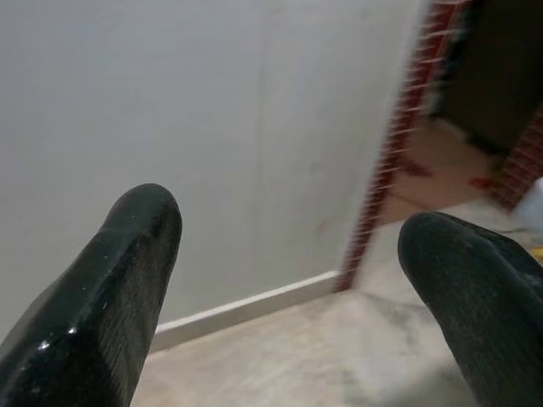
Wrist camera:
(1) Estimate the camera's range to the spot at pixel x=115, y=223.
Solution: Around 7.8 cm.
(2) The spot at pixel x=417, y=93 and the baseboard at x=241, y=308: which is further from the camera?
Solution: The baseboard at x=241, y=308.
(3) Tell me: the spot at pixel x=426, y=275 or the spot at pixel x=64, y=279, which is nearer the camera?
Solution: It looks like the spot at pixel x=64, y=279 is nearer.
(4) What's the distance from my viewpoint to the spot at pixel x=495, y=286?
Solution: Approximately 6.9 cm.
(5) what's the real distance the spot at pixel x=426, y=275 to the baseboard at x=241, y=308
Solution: Looks like 85.4 cm.
